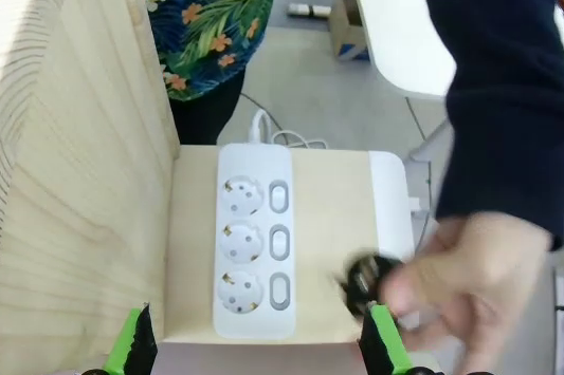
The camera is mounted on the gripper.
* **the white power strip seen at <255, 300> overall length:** 17.8 centimeters
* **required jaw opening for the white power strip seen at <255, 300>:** 6.7 centimeters
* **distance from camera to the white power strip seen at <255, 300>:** 31.3 centimeters
